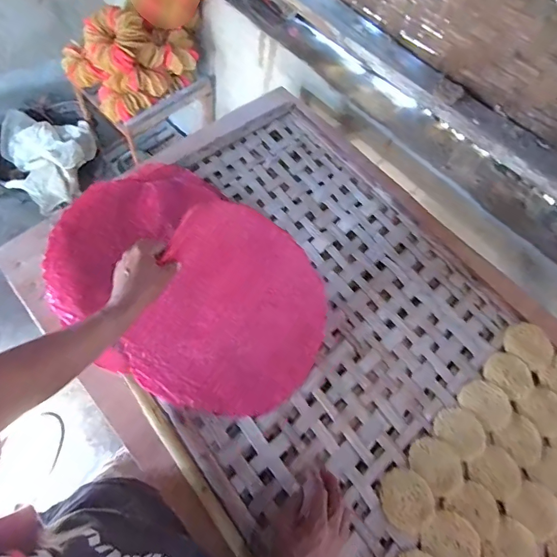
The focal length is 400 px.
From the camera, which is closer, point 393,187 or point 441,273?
point 441,273

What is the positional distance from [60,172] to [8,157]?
265 millimetres

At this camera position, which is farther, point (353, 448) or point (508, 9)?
point (508, 9)

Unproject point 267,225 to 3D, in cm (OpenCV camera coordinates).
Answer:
(-2.0, -9.4, 70.0)

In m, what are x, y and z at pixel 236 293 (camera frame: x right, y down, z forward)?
(-0.072, 0.024, 0.678)

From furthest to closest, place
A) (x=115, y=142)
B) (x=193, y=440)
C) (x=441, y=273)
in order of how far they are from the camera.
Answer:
1. (x=115, y=142)
2. (x=441, y=273)
3. (x=193, y=440)

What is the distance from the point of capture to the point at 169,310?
2.096 ft

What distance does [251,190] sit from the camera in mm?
823

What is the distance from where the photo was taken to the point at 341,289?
2.543ft

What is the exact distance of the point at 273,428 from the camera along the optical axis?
2.151 feet

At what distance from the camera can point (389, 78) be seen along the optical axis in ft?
2.916

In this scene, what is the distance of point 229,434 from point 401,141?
0.734m

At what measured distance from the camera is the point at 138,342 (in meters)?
0.620

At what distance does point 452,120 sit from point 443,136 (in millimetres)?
109

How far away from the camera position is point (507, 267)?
934 mm

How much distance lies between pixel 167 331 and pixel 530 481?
608 mm

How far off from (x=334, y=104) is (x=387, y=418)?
74.5 cm

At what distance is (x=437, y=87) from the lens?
868 mm

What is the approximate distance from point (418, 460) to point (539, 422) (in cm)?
21.2

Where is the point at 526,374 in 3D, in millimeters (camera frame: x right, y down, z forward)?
(419, 160, 730)

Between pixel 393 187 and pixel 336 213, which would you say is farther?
pixel 393 187

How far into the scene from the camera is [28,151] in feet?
4.855

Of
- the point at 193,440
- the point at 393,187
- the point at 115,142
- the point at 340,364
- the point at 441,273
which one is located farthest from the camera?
the point at 115,142
